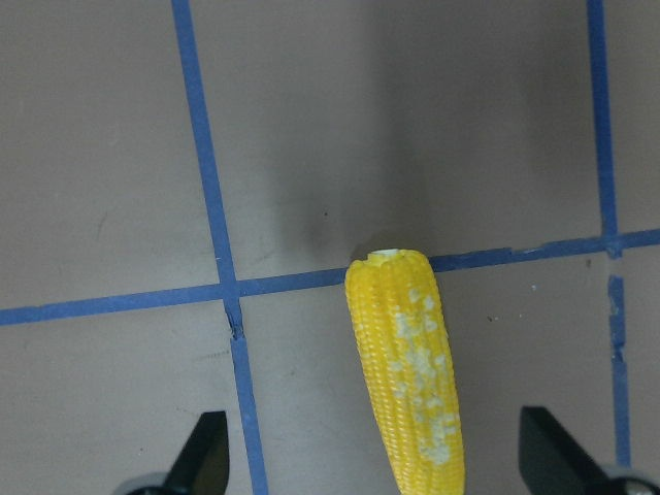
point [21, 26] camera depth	27 cm.
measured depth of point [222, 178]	29 cm.
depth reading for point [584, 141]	29 cm.
